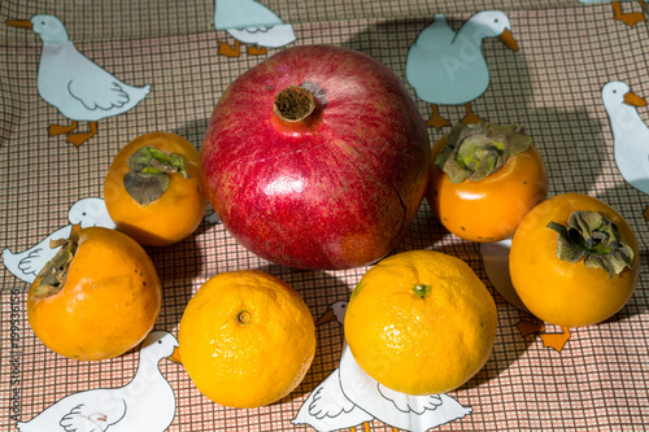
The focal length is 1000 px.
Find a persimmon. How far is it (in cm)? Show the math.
Position in the image: (95, 296)
Endpoints: (46, 345), (142, 248)
Size in pixels = sqrt((142 - 46)^2 + (345 - 248)^2) = 136 px
Physical size: about 6.2 cm
Depth = focal length * physical size / size in pixels = 1000 * 6.2 / 136 = 45.6 cm
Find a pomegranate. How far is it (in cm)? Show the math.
Position in the image: (316, 157)
Endpoints: (204, 142), (427, 175)
Size in pixels = sqrt((427 - 204)^2 + (175 - 142)^2) = 225 px
Physical size: about 9.9 cm
Depth = focal length * physical size / size in pixels = 1000 * 9.9 / 225 = 44.0 cm
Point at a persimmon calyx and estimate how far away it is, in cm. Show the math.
Position in the image: (479, 149)
Endpoints: (435, 164), (527, 135)
Size in pixels = sqrt((527 - 435)^2 + (164 - 135)^2) = 96 px
Physical size: about 4.5 cm
Depth = focal length * physical size / size in pixels = 1000 * 4.5 / 96 = 46.9 cm
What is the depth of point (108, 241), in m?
0.459
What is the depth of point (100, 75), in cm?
56.8
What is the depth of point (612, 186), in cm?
53.4
